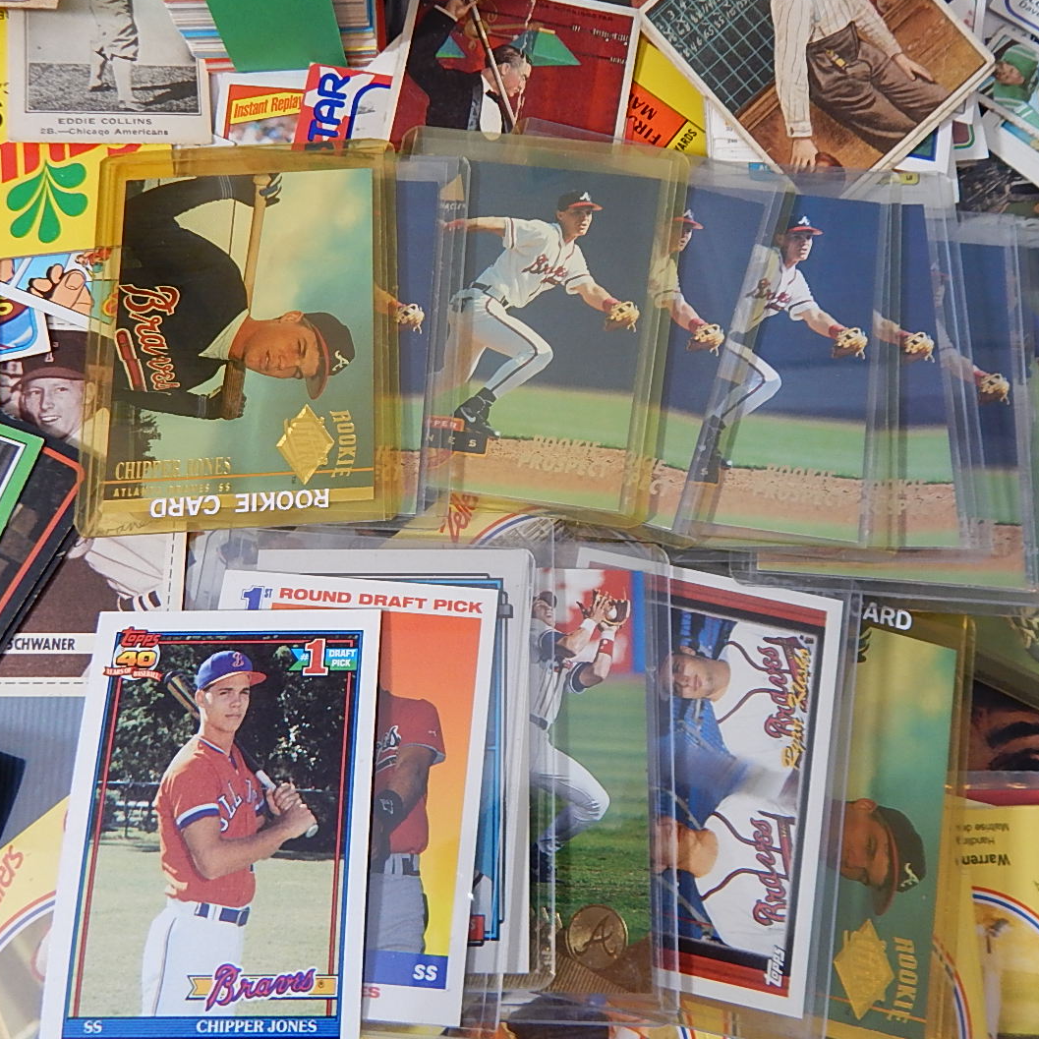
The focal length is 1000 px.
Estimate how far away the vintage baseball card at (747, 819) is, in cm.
22.3
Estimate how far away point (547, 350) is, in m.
0.247
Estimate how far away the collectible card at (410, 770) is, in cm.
21.7
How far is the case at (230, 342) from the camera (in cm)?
24.9
